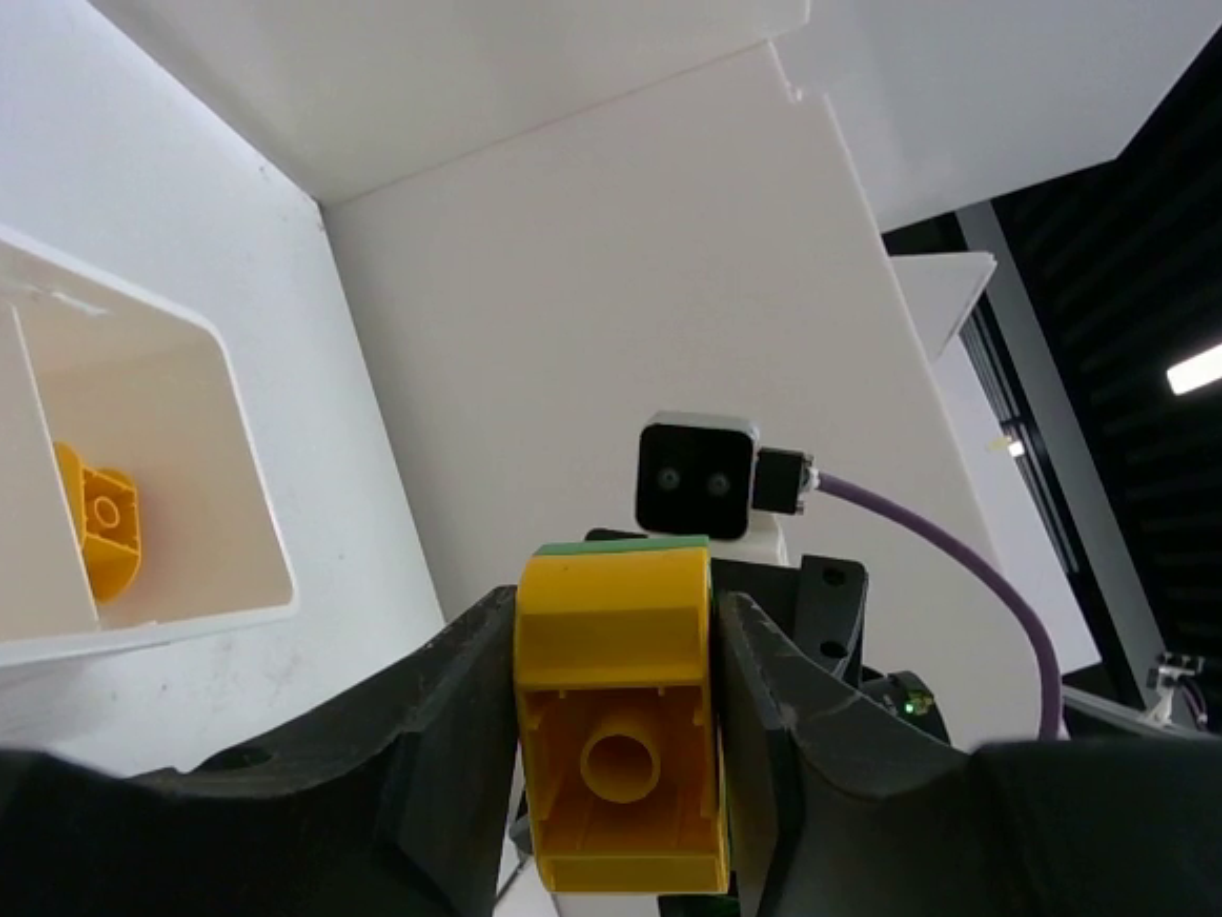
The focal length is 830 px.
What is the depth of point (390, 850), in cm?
6.8
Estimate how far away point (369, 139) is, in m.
0.804
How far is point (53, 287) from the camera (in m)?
0.295
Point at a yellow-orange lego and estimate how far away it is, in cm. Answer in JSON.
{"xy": [611, 625], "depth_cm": 13.0}
